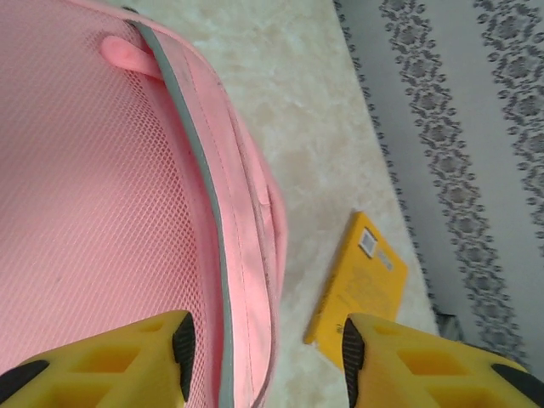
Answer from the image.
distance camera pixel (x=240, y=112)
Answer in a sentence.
I'd say 0.378 meters.

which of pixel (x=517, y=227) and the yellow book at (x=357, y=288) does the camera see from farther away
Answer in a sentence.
Pixel (x=517, y=227) is more distant.

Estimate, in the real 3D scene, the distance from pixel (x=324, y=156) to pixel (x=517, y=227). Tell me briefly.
Best guess: 0.373 meters.

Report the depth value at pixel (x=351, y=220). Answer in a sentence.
The camera is 0.492 meters from pixel (x=351, y=220).

